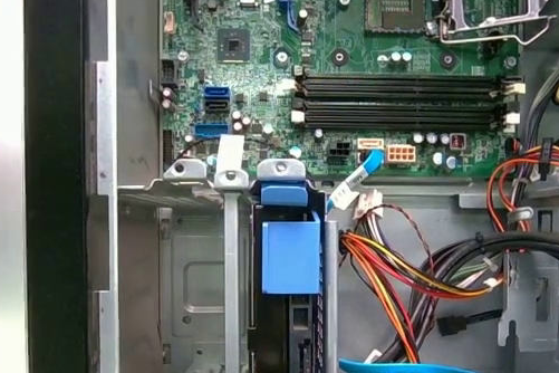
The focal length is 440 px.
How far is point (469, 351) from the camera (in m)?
0.33
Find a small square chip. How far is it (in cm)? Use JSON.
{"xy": [234, 40], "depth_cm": 29.8}
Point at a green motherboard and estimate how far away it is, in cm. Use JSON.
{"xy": [350, 20], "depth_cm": 30.1}
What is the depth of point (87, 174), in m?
0.14
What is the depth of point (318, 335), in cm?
16.9
